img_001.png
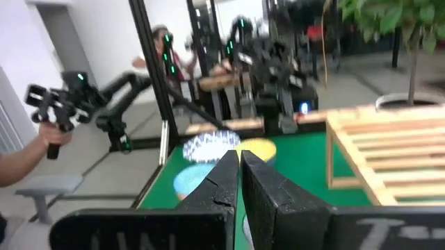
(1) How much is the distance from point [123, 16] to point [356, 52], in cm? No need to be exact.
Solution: Around 462 cm
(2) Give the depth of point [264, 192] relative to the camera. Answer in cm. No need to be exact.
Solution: Around 7 cm
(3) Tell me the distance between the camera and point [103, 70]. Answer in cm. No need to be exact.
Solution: Around 400 cm
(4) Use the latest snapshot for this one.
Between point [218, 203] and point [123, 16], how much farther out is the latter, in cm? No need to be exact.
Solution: Around 360 cm
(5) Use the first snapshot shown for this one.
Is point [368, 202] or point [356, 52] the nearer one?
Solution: Point [368, 202]
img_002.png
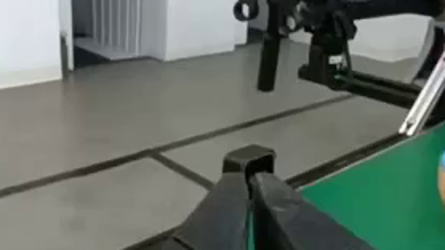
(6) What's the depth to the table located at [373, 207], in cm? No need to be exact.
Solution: Around 52 cm
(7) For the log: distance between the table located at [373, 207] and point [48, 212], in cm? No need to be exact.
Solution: Around 184 cm
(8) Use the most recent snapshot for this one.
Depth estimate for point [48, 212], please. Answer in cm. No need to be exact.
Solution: Around 212 cm
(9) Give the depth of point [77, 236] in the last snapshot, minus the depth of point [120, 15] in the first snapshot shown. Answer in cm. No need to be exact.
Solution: -169 cm
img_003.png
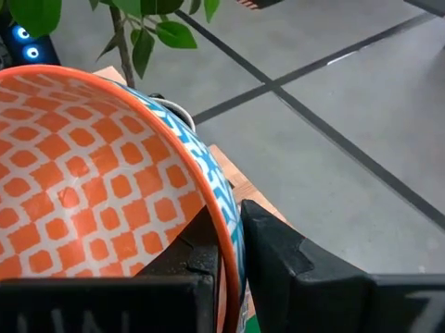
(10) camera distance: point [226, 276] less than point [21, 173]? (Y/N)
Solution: Y
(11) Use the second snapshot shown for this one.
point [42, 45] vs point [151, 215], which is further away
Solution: Point [42, 45]
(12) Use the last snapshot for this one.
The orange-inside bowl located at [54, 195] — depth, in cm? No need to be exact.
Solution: Around 13 cm
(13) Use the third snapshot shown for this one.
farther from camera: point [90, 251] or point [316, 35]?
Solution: Point [316, 35]
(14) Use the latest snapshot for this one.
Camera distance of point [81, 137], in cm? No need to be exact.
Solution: Around 12 cm
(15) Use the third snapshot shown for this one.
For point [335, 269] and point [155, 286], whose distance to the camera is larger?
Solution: Point [335, 269]
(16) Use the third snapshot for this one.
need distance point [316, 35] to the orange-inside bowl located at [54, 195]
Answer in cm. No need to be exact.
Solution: Around 258 cm
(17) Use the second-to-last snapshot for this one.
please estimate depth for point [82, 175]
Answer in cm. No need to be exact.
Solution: Around 245 cm
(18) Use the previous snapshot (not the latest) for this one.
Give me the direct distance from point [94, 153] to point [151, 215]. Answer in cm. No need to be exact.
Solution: Around 67 cm
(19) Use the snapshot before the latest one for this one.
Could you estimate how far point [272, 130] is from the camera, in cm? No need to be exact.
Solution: Around 309 cm
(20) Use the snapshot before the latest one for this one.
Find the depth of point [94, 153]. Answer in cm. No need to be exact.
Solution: Around 266 cm
